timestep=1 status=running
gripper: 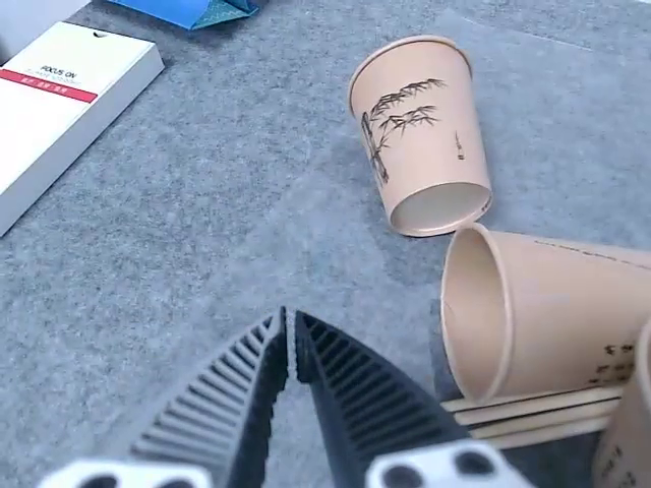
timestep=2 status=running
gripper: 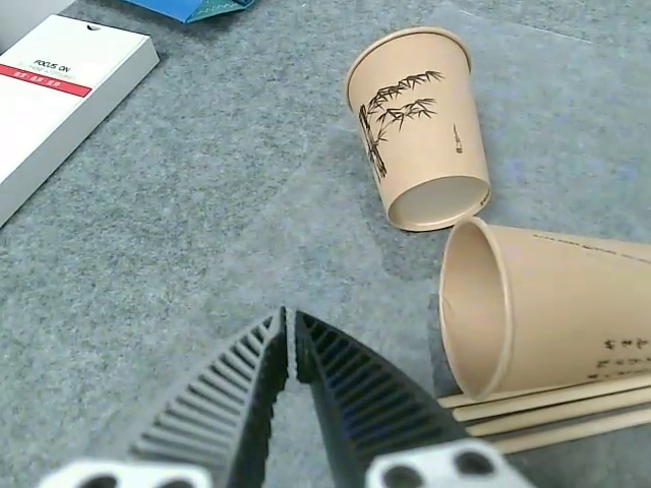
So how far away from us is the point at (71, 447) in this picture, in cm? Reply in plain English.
The camera is separated from the point at (71, 447) by 20.7 cm.

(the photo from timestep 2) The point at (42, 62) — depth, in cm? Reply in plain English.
Measured from the camera, the point at (42, 62) is 33.3 cm away.

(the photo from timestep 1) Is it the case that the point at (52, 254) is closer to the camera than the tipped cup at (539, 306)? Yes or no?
no

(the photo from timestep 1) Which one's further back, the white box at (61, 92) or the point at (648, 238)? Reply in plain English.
Between the white box at (61, 92) and the point at (648, 238), the greater distance from the camera belongs to the white box at (61, 92).

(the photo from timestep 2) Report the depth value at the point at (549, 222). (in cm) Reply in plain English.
The scene depth at the point at (549, 222) is 25.6 cm.

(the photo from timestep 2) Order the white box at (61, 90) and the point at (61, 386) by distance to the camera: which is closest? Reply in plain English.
Measured from the camera, the closer of the white box at (61, 90) and the point at (61, 386) is the point at (61, 386).

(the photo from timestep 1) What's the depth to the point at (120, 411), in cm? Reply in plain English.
The distance from the camera to the point at (120, 411) is 21.7 cm.

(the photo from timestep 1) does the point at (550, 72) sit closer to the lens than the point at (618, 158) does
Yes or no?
no

